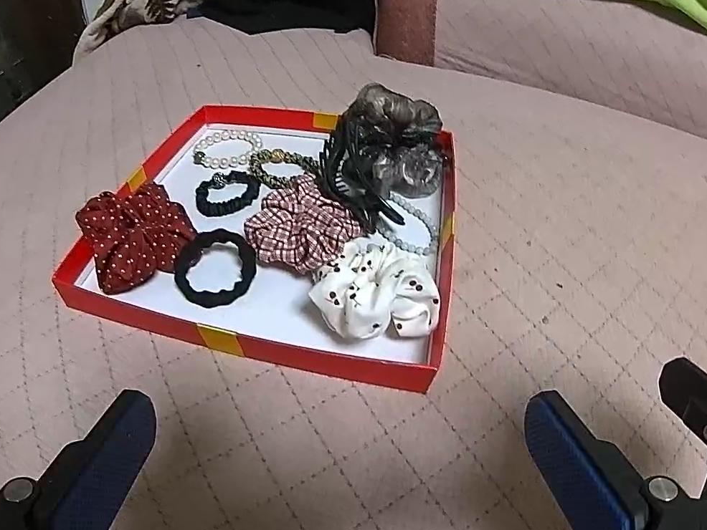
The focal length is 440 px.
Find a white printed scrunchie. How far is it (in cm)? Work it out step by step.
Position in the image: (378, 299)
Edge pixels: (309, 293), (434, 283)
Size in pixels = sqrt((434 - 309)**2 + (293 - 283)**2) = 125 px
Physical size ~ 7.1 cm
Distance from the camera = focal length * physical size / size in pixels = 440 * 7.1 / 125 = 25.0 cm
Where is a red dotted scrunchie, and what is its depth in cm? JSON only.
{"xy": [134, 238], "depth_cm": 27.7}
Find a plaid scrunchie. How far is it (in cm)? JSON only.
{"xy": [306, 236], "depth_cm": 28.7}
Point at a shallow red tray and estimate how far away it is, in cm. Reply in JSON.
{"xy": [245, 345], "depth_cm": 25.1}
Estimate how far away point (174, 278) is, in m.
0.285
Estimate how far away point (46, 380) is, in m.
0.241
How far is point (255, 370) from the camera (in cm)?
25.7
